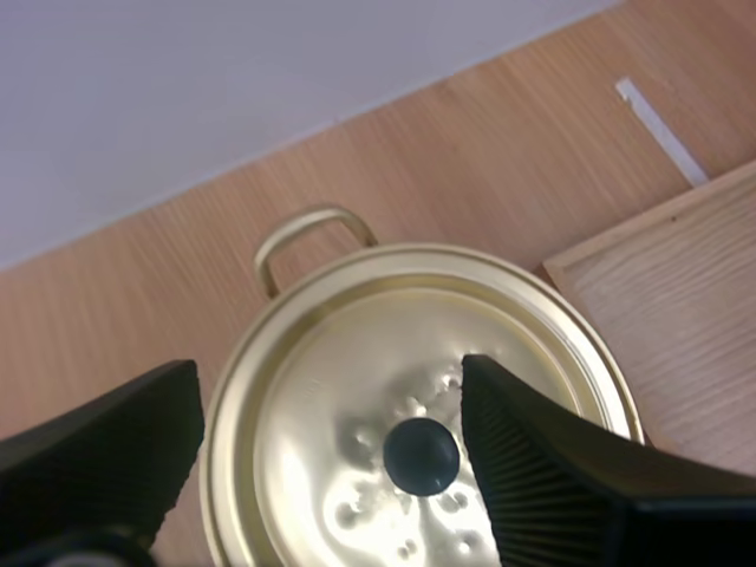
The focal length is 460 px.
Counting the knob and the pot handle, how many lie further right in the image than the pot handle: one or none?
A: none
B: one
B
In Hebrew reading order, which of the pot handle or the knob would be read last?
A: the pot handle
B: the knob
A
